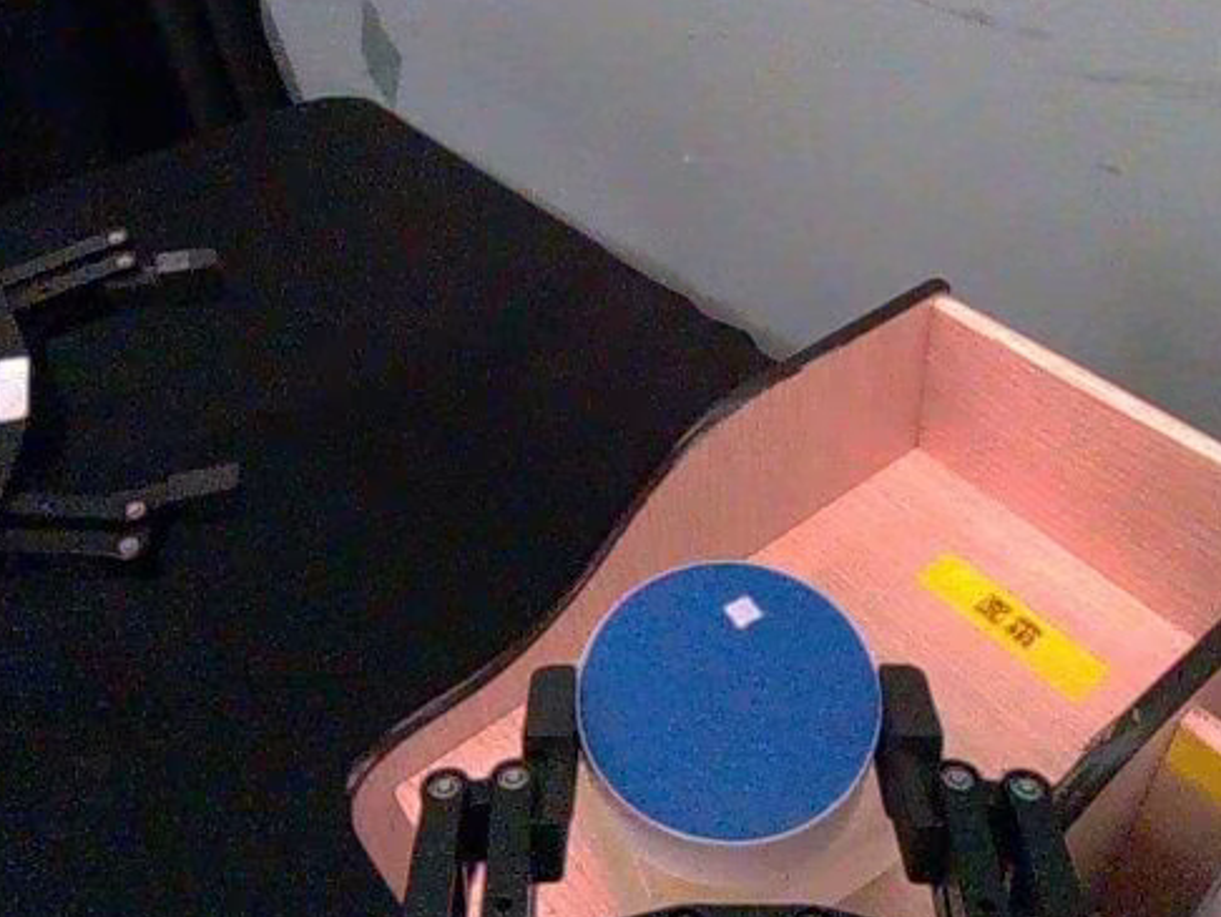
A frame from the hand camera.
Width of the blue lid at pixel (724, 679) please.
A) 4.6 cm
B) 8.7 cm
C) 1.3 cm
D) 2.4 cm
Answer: A
